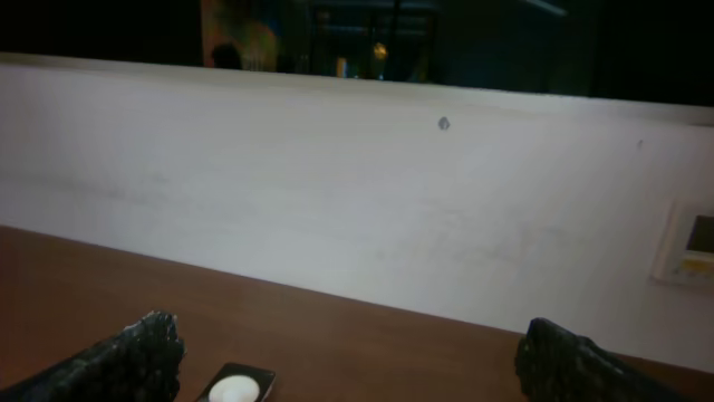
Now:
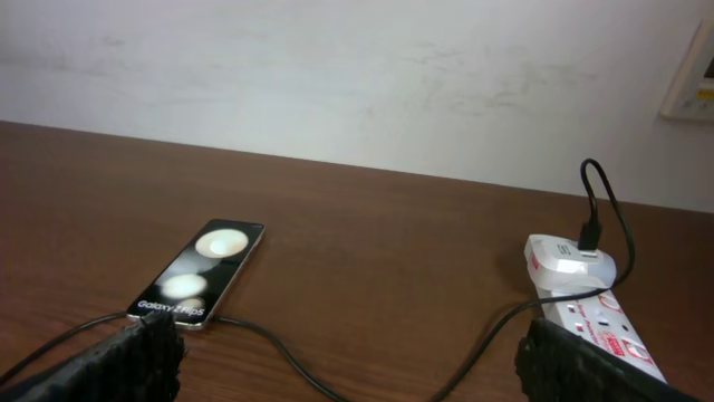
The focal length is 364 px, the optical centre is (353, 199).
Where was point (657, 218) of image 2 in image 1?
[666, 380]
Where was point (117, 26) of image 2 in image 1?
[168, 167]
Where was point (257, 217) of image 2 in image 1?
[270, 361]
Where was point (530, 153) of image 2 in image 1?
[532, 302]
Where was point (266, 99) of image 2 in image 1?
[287, 236]
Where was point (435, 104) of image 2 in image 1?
[441, 252]
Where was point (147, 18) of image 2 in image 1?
[194, 163]
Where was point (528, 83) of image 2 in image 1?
[526, 240]
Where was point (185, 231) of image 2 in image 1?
[203, 375]
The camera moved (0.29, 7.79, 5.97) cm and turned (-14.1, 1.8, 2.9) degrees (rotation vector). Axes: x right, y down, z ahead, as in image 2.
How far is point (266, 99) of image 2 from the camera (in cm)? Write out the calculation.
Same point in image 1: (287, 236)
Lens distortion: small
Corrected for the turn = (287, 236) rotated by (14.1, -1.8, -2.9) degrees = (274, 150)
Parallax in y = 150 − 99 = 51 px
Pixels from centre = 150 − 199 = -49 px
Depth = (focal length × move down − pixels from centre × move ahead) / parallax = (364 × 7.79 − (-49) × 5.97) / 51 = (2835.56 − (-292.53)) / 51 = 3128.09 / 51 = 61.3 cm
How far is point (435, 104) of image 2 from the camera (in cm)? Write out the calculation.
Same point in image 1: (441, 252)
Lens distortion: small
Corrected for the turn = (441, 252) rotated by (14.1, -1.8, -2.9) degrees = (429, 158)
Parallax in y = 158 − 104 = 54 px
Pixels from centre = 158 − 199 = -41 px
Depth = (focal length × move down − pixels from centre × move ahead) / parallax = (364 × 7.79 − (-41) × 5.97) / 54 = (2835.56 − (-244.77)) / 54 = 3080.33 / 54 = 57.0 cm
